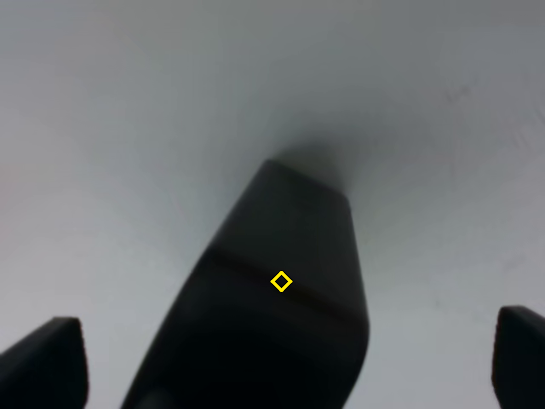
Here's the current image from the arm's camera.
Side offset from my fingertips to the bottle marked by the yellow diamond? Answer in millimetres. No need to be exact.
2 to the left
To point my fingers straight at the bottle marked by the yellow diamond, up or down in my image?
up
